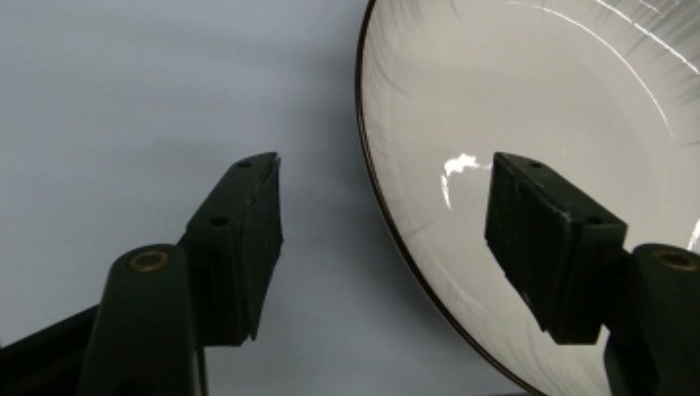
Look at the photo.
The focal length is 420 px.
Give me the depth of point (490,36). 6.5 inches
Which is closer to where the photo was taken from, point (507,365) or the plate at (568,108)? point (507,365)
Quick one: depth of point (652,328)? 2.4 inches
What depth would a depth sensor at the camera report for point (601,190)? 6.6 inches
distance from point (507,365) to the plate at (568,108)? 4.4 inches
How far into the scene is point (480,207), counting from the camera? 5.8 inches
